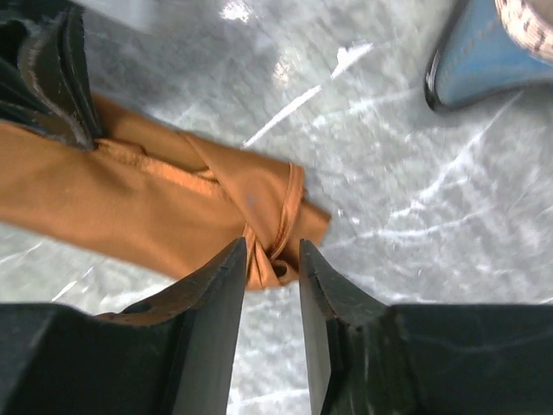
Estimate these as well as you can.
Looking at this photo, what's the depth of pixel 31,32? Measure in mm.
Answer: Roughly 90 millimeters.
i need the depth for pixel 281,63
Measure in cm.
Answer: Roughly 19.1 centimeters.
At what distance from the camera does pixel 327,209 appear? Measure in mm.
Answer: Roughly 212 millimeters.
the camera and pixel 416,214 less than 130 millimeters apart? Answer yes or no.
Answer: No.
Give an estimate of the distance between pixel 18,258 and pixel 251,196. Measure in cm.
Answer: Roughly 16.6 centimeters.
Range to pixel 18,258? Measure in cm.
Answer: Roughly 22.2 centimeters.
